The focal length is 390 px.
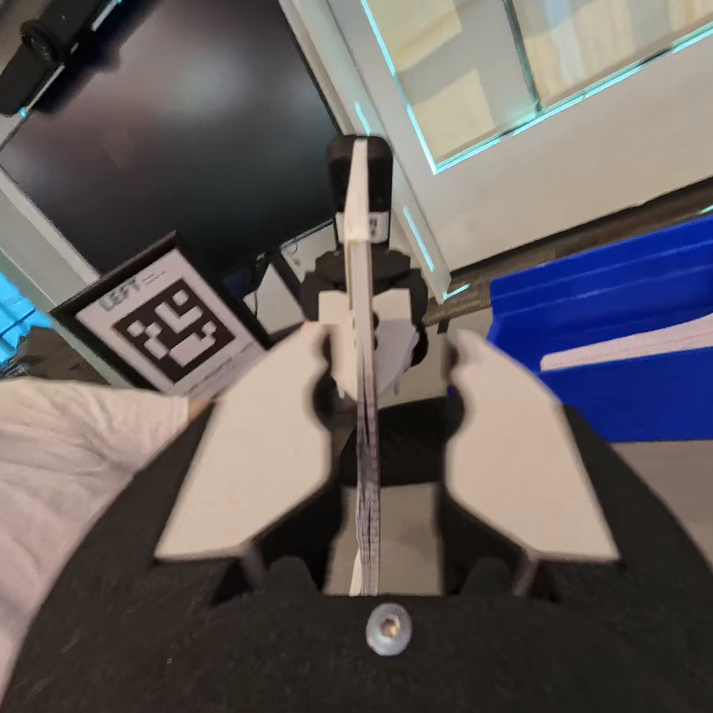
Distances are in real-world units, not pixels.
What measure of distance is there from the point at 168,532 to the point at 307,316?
0.20 meters

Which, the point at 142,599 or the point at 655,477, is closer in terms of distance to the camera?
the point at 142,599

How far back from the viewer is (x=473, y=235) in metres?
2.73

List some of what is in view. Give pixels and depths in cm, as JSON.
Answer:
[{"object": "large dark screen", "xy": [171, 140], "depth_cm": 168.8}]

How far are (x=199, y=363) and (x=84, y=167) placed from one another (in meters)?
1.70

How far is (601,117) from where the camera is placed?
82.57 inches

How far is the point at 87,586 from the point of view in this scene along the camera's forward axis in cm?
6.0

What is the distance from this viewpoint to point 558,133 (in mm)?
2218

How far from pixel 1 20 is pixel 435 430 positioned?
13.954 feet

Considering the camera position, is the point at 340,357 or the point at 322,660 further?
the point at 340,357

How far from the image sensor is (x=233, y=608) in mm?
52

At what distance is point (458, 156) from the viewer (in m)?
2.52

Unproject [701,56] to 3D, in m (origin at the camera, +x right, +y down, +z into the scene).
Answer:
(1.756, -1.524, 1.812)

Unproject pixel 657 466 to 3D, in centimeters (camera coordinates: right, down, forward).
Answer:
(24.6, 8.9, 29.0)

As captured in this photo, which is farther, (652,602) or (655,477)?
(655,477)

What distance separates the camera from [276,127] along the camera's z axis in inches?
59.64

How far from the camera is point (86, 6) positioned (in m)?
1.41

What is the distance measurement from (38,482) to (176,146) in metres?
1.68
